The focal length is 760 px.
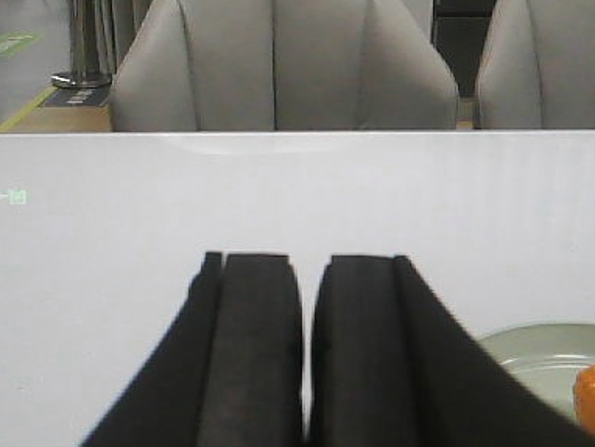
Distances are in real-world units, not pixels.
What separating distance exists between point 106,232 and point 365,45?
605 millimetres

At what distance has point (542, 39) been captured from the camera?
1143mm

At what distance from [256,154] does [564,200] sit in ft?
1.019

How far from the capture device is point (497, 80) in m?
1.080

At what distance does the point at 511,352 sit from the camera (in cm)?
44.3

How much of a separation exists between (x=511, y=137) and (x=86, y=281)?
1.681 ft

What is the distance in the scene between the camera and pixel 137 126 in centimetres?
101.6

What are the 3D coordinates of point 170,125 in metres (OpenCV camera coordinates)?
(-0.177, -0.137, 1.060)

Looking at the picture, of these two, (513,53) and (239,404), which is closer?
(239,404)

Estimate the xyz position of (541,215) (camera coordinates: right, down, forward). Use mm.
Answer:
(212, -7, 668)

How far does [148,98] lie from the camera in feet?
3.367

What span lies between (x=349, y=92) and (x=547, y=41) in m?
0.317

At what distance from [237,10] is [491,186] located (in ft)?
1.808

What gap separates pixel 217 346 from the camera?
93 mm

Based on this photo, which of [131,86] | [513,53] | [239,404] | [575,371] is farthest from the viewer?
[513,53]

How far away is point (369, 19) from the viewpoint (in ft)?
3.644

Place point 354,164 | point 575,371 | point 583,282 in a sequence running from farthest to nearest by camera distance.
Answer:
point 354,164, point 583,282, point 575,371

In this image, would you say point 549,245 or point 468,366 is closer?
point 468,366

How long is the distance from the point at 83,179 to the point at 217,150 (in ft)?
0.483

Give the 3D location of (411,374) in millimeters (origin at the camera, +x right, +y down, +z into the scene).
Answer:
(13, 17, 91)

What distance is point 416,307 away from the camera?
0.329 ft

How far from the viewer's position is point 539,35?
1141 millimetres
